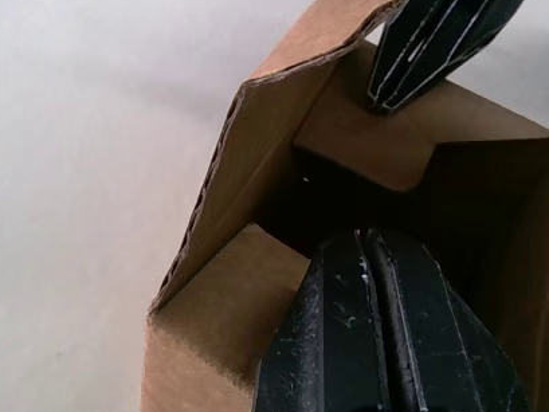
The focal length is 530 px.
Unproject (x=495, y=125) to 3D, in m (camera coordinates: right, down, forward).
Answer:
(0.056, -0.021, 0.130)

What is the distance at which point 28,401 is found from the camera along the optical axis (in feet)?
0.402

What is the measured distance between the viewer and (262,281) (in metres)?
0.096

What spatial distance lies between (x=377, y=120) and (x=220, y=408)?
0.257 feet

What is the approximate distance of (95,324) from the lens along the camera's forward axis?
0.455 ft

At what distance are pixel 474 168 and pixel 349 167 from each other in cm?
3.4

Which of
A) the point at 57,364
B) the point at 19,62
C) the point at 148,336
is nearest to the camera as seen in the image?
the point at 148,336

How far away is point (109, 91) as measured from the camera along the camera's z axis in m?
0.196

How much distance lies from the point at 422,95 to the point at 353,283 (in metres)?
0.082

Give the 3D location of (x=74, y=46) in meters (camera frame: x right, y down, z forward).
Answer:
(-0.076, -0.061, 0.206)

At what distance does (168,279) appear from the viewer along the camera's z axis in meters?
0.084

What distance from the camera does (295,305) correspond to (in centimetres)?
7.4

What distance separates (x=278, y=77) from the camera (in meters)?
0.071

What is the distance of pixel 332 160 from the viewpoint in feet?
0.416

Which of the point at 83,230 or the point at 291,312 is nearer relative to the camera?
the point at 291,312

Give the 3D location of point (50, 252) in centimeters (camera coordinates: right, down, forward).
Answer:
(-6.1, 1.3, 15.0)

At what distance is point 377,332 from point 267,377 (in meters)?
0.014

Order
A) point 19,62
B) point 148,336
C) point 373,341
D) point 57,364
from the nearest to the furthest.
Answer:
point 373,341 → point 148,336 → point 57,364 → point 19,62

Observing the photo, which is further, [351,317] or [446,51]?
[446,51]

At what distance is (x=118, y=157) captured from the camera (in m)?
0.179

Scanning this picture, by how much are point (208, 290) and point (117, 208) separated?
0.081m
